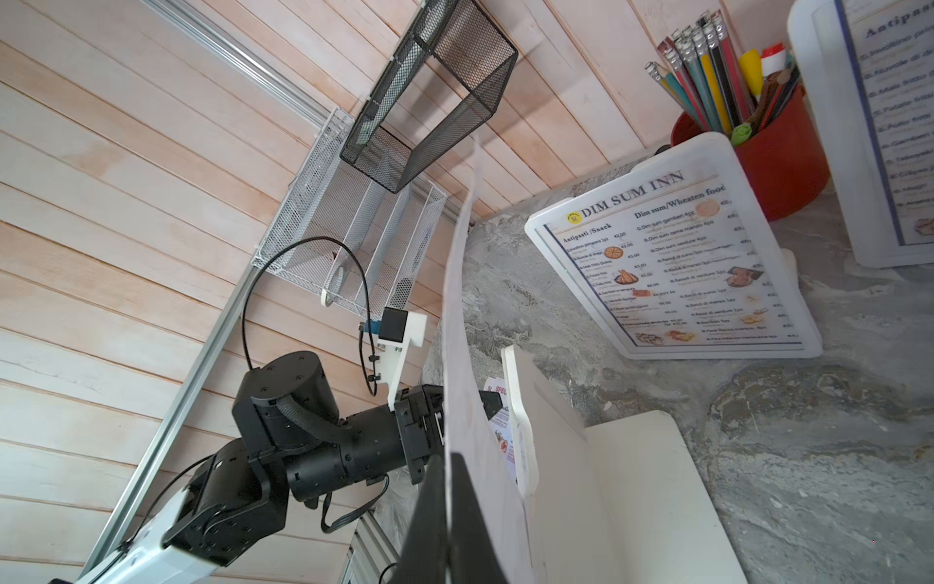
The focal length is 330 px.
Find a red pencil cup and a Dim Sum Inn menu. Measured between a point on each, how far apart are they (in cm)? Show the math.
Red pencil cup: pixel (783, 159), depth: about 30.0 cm
Dim Sum Inn menu: pixel (659, 248), depth: about 28.1 cm
Difference in the image plane: about 14.9 cm
Depth difference = 30.0 - 28.1 = 1.9 cm
Distance = sqrt(difference in the image plane^2 + depth difference^2) = sqrt(14.9^2 + 1.9^2) = 15.0 cm
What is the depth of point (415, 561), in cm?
6.0
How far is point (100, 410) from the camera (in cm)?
56.5
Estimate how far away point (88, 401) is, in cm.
55.9
